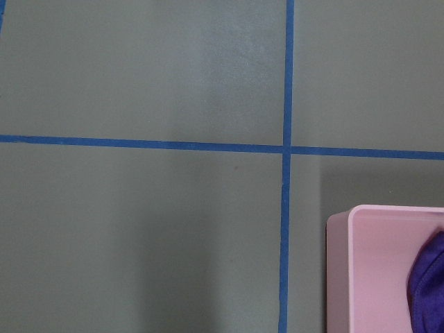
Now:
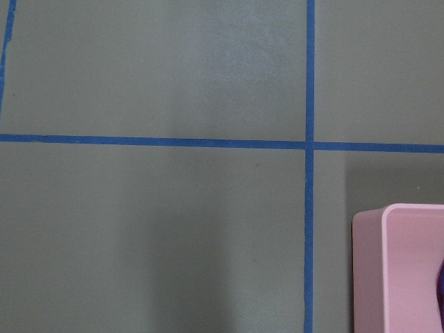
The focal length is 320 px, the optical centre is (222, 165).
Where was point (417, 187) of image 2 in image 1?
[390, 191]
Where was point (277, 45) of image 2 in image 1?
[257, 53]
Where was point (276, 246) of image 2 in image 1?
[253, 247]
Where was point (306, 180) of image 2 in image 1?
[283, 183]
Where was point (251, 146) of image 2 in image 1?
[230, 149]
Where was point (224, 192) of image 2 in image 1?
[203, 194]
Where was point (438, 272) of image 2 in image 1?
[409, 274]
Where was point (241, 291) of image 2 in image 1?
[218, 291]
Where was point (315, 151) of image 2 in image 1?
[292, 155]
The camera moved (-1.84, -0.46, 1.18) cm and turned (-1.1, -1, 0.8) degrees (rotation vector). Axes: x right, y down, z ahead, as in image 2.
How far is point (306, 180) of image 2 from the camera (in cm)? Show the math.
Match in image 1: (283, 183)
Lens distortion: small
Corrected for the turn = (283, 183) rotated by (1.1, 1, -0.8) degrees = (289, 176)
Disparity in x = 289 - 306 = -17 px
Pixels from centre = 289 - 222 = 67 px
Depth = (focal length * move right - pixels from centre * move ahead) / disparity = (320 * (-1.84) - 67 * 1.18) / (-17) = (-588.8 - 79.06) / (-17) = -667.86 / (-17) = 39.3 cm
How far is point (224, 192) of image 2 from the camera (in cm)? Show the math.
Match in image 1: (203, 194)
Lens distortion: small
Corrected for the turn = (203, 194) rotated by (1.1, 1, -0.8) degrees = (209, 188)
Disparity in x = 209 - 224 = -15 px
Pixels from centre = 209 - 222 = -13 px
Depth = (focal length * move right - pixels from centre * move ahead) / disparity = (320 * (-1.84) - (-13) * 1.18) / (-15) = (-588.8 - (-15.34)) / (-15) = -573.46 / (-15) = 38.2 cm
